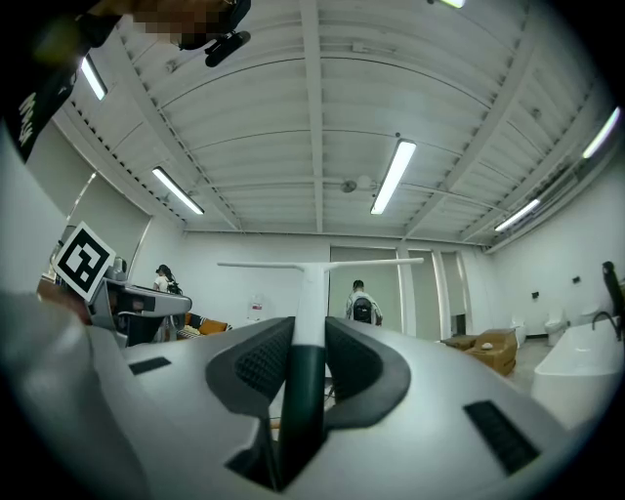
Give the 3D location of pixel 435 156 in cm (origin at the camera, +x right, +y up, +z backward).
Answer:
(146.1, 110.6, -130.9)

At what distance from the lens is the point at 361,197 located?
7.132 feet

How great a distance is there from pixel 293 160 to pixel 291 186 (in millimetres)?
448

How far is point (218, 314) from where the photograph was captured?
8.165ft

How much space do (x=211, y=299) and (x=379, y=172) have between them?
3.735 m

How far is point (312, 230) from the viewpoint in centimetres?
297.2

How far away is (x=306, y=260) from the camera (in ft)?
9.611

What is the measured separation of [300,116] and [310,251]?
229.0cm

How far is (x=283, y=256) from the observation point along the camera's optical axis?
2973 mm

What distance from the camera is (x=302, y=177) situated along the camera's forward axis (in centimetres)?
181.8

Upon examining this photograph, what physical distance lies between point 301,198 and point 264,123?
1250 mm

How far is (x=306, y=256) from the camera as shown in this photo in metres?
2.961

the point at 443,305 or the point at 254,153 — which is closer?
the point at 254,153

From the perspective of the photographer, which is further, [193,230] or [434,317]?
[193,230]

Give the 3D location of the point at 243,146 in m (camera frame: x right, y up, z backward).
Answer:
(-0.845, 1.213, -1.463)

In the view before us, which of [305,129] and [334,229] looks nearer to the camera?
[305,129]

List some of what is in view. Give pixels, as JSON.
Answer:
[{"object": "dark handle", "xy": [303, 391]}, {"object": "blade", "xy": [321, 266]}]

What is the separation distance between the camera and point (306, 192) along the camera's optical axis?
7.189 ft
